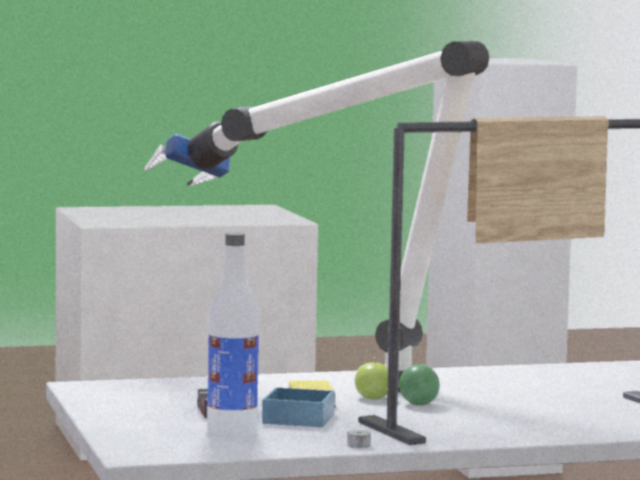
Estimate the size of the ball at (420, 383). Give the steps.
True span: about 6.4 cm
Edges: (405, 399), (433, 370)
Apparent span = sqrt((433 - 405)^2 + (399 - 370)^2) = 40 px
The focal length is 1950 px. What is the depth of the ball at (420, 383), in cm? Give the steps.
Depth = focal length * true span / apparent span = 1950 * 6.4 / 40 = 312.0 cm
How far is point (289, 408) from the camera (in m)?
2.987
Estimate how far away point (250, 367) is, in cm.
290.5
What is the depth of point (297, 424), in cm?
298.8
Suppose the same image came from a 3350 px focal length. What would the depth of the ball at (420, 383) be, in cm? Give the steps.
Depth = focal length * true span / apparent span = 3350 * 6.4 / 40 = 536.0 cm
